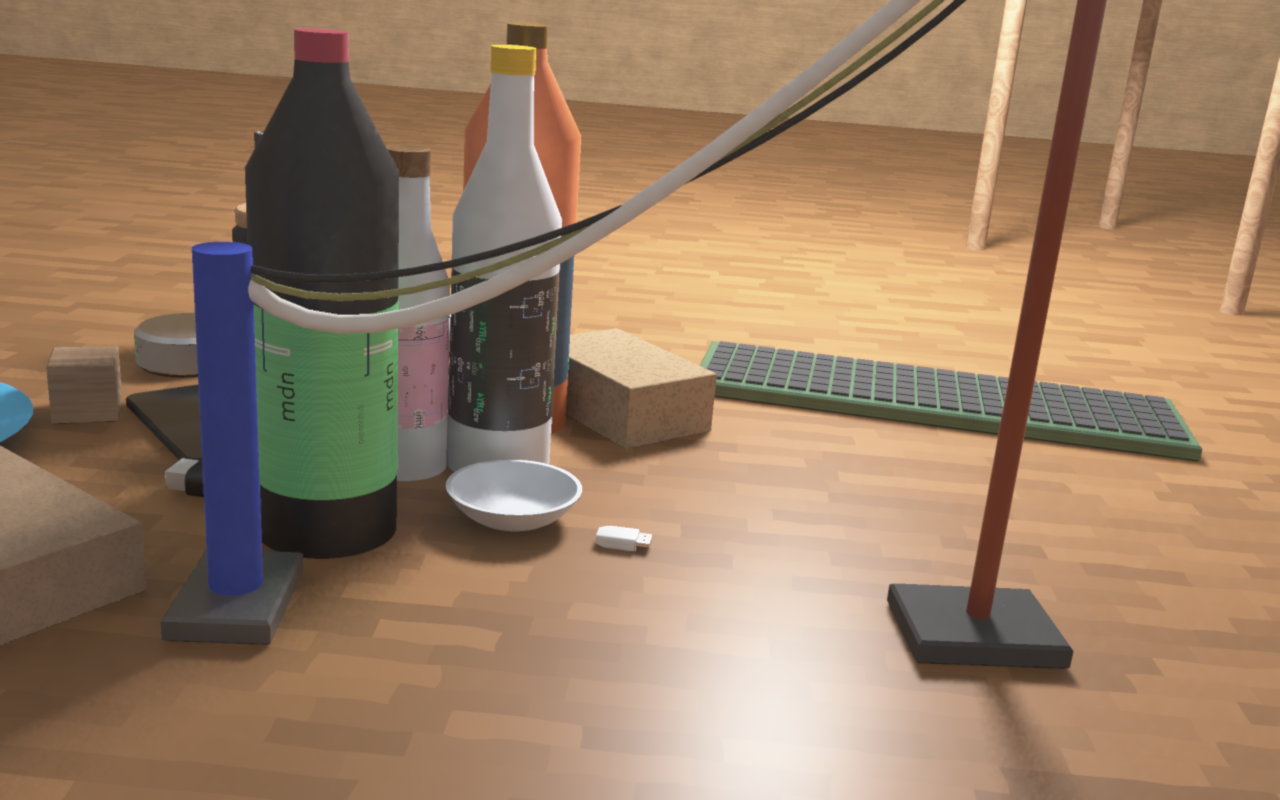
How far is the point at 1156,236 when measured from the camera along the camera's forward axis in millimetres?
2011

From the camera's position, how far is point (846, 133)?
301.9cm

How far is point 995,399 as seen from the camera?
1.10 meters

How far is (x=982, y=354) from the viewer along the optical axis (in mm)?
1294

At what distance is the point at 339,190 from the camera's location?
2.268ft

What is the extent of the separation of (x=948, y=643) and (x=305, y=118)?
1.525 feet

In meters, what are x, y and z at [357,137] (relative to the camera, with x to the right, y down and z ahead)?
(-0.160, -0.149, 0.701)

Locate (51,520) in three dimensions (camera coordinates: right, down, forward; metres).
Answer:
(-0.329, 0.067, 0.691)

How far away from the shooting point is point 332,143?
27.24 inches

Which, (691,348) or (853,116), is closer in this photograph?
(691,348)

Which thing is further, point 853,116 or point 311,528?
point 853,116

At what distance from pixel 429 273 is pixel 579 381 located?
203mm

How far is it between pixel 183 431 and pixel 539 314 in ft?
0.94

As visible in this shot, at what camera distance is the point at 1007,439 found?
0.69m

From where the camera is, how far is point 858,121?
323.8 cm

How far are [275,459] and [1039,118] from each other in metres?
2.86

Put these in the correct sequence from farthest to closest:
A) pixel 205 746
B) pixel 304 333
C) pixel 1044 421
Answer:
pixel 1044 421 > pixel 304 333 > pixel 205 746
